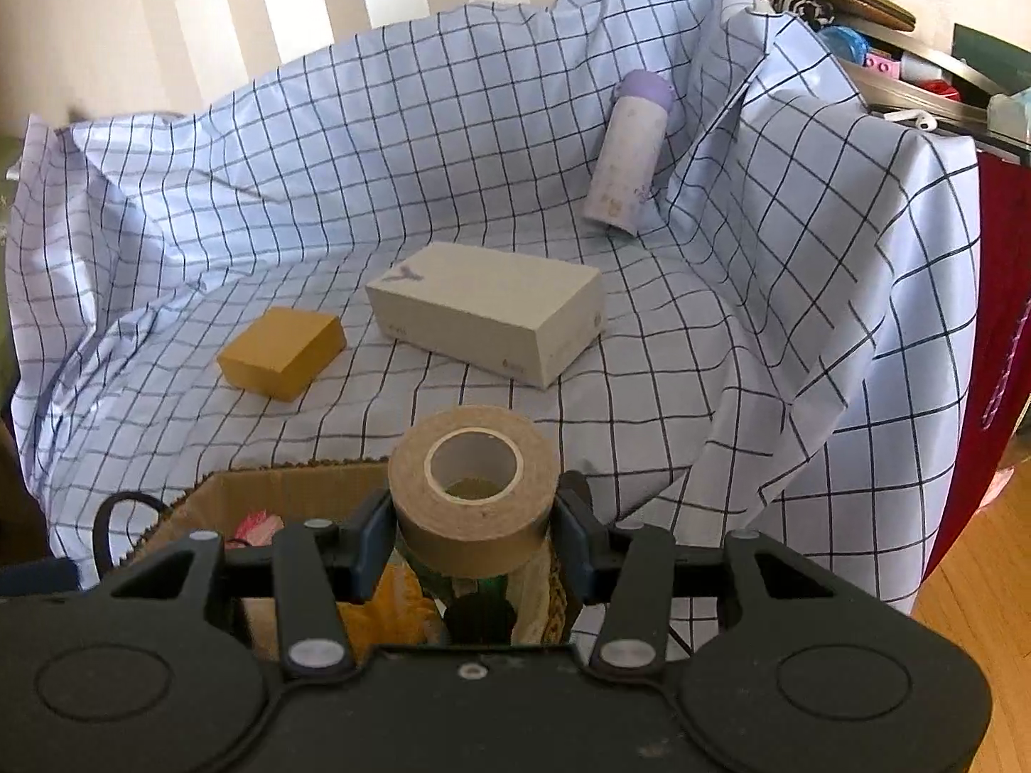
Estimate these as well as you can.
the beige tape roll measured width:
4 cm
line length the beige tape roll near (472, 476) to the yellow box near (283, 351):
33 cm
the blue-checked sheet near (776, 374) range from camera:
34 cm
